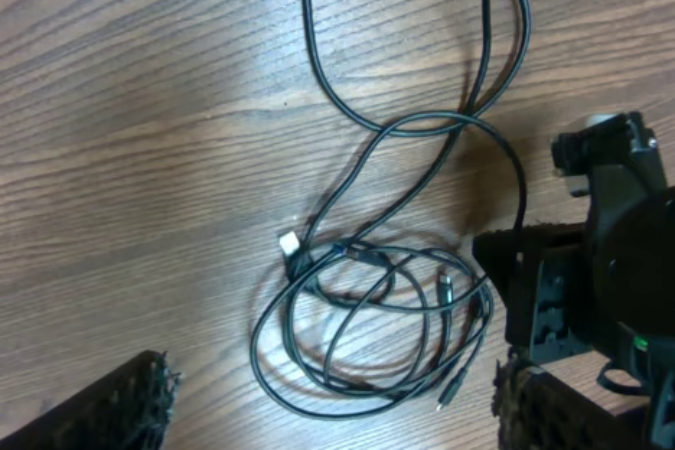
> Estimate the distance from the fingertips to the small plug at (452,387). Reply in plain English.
33.3 cm, roughly.
